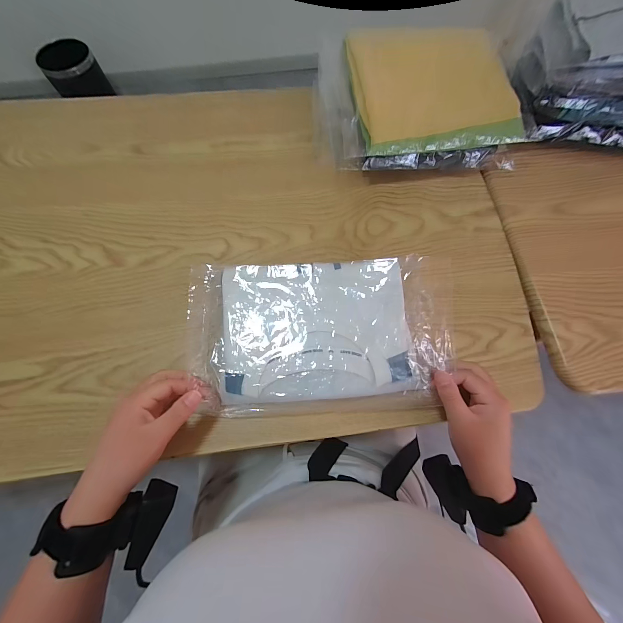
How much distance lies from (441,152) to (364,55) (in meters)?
0.189

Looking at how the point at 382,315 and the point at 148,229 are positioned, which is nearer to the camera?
the point at 382,315

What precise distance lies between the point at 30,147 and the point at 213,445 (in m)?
0.554

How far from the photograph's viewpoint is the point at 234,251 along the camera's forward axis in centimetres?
40.2

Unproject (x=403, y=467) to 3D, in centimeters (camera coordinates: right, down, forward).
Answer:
(15.0, 25.5, 45.6)

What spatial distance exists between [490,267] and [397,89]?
0.970 feet

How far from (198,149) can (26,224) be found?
0.276 m

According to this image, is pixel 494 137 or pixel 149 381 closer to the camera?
pixel 149 381

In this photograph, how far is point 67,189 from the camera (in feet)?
1.417

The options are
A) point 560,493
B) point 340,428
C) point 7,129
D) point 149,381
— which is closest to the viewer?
point 149,381

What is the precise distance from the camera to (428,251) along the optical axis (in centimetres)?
41.1

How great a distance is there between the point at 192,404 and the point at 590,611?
413mm

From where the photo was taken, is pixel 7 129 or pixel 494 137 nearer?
pixel 494 137

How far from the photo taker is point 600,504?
97.8cm

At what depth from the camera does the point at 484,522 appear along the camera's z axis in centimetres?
28.1

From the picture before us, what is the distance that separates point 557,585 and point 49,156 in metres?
0.842

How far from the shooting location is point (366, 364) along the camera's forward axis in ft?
1.057

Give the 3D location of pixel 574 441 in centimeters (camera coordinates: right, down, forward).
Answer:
(98.2, 48.5, 103.9)

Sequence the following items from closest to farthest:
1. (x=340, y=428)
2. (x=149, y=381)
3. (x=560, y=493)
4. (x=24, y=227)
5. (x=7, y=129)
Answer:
(x=149, y=381)
(x=340, y=428)
(x=24, y=227)
(x=7, y=129)
(x=560, y=493)

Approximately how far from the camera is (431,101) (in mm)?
409

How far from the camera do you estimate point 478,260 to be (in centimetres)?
40.7

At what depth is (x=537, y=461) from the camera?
1.044m

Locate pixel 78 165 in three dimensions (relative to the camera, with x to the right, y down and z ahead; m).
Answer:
(-0.373, -0.233, 0.445)
